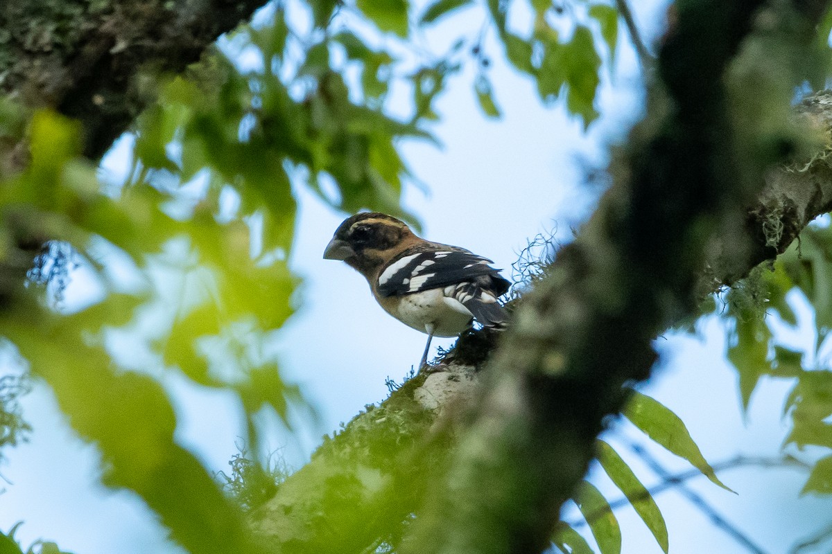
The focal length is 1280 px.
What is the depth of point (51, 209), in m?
0.42
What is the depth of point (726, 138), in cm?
41.3
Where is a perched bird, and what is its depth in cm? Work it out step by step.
Position in the image: (420, 277)
Edge pixels: (335, 232), (505, 320)
Size in the image = √((505 − 335)² + (320 − 232)²) = 191 px
Physical size ≈ 13.5 cm
Depth = focal length × physical size ÷ size in the image = 1280 × 13.5 ÷ 191 = 90.5 cm
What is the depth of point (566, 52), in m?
0.84
